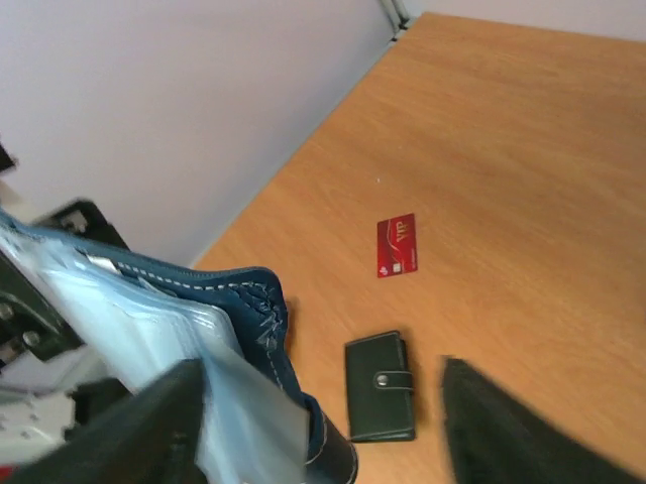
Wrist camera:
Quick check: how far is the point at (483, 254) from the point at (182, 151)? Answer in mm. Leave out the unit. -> 513
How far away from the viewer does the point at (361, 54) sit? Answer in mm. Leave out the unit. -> 769
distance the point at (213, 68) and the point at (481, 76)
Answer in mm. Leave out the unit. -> 414
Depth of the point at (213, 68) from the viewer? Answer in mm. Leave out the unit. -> 640
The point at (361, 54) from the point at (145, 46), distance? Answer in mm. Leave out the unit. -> 395
